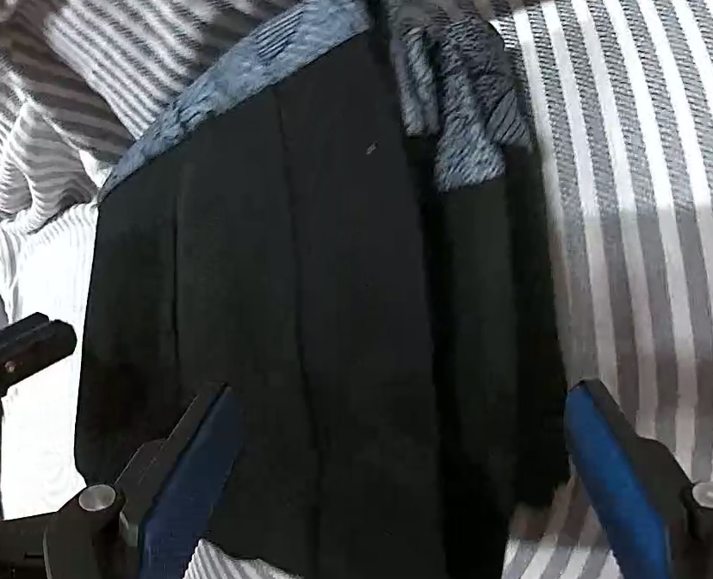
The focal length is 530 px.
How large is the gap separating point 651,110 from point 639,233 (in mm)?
43

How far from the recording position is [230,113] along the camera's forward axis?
18.2 centimetres

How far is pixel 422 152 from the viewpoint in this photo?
14.6 centimetres

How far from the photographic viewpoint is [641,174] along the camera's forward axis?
151 millimetres

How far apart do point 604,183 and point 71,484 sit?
442mm

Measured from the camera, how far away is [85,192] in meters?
0.376

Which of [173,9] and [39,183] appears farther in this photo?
[39,183]

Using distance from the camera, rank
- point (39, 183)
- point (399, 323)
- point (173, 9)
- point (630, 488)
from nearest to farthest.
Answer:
point (630, 488), point (399, 323), point (173, 9), point (39, 183)

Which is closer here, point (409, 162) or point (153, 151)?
point (409, 162)

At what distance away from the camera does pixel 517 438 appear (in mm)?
137

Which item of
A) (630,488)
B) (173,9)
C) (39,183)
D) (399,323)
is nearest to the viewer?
(630,488)

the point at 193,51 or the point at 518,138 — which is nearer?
the point at 518,138

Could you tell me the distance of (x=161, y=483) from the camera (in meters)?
0.080

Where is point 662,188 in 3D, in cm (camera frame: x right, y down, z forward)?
(9.7, -3.1, 14.6)

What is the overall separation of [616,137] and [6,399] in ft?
1.992

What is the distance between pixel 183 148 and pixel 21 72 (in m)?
0.126

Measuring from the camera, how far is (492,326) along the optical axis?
13.8cm

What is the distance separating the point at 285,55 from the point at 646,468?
0.502 ft

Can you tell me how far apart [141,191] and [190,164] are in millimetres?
45

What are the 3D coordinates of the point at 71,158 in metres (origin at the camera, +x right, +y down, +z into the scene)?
(-0.205, -0.088, 0.333)

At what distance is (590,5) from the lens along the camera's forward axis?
16.5cm

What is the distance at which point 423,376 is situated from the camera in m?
0.136

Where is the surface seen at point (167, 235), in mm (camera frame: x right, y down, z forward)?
(-78, -21, 208)
